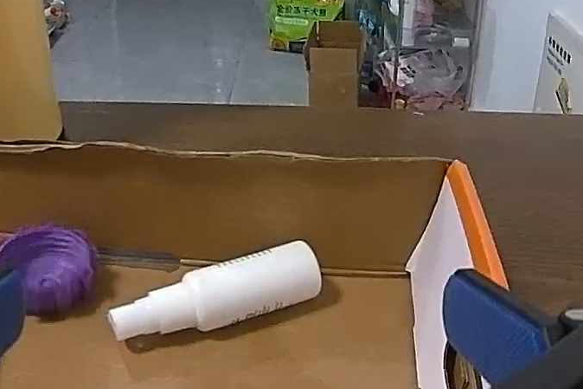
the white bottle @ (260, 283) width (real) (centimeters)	3
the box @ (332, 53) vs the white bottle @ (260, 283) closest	white bottle
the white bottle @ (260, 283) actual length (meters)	0.10
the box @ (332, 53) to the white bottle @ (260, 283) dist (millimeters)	1776
